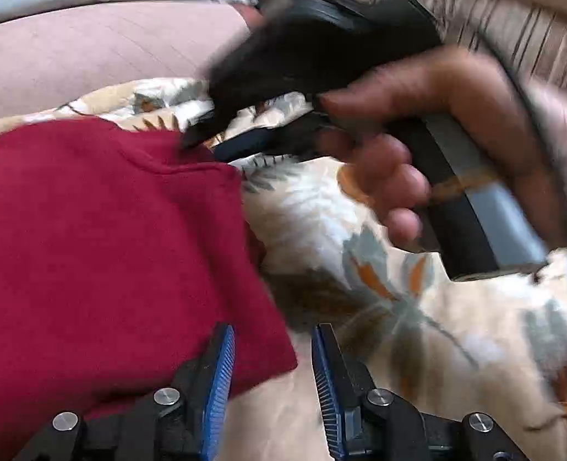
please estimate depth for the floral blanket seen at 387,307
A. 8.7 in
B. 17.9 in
A.
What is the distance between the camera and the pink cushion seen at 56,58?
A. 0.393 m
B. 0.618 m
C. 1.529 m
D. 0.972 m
A.
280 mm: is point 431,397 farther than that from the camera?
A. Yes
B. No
B.
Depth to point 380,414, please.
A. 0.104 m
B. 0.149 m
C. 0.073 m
C.
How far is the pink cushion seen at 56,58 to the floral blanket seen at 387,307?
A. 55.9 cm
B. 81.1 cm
A.
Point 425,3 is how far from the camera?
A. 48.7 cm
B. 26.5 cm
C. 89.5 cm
A.
